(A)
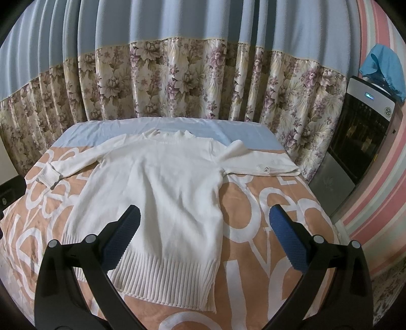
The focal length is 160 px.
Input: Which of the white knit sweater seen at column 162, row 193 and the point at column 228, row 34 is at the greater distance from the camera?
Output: the point at column 228, row 34
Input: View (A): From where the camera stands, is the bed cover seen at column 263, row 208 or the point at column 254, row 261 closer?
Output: the point at column 254, row 261
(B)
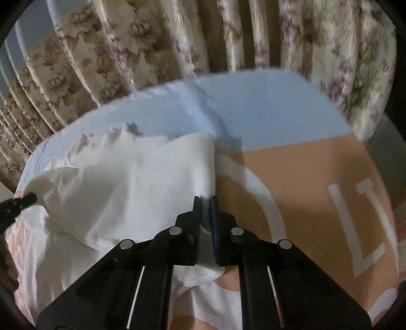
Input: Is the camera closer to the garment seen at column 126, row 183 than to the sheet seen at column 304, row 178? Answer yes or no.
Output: no
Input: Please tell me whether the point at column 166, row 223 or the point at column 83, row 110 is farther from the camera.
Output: the point at column 83, row 110
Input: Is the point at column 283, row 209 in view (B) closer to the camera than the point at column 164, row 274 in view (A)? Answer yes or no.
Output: yes
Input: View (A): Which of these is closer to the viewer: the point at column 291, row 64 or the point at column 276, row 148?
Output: the point at column 276, row 148
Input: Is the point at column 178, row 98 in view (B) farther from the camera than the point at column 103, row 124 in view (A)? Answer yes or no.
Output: no
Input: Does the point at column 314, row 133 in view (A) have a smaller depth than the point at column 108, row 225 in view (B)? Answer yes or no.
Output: no
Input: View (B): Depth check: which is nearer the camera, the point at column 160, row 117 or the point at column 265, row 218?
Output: the point at column 265, row 218
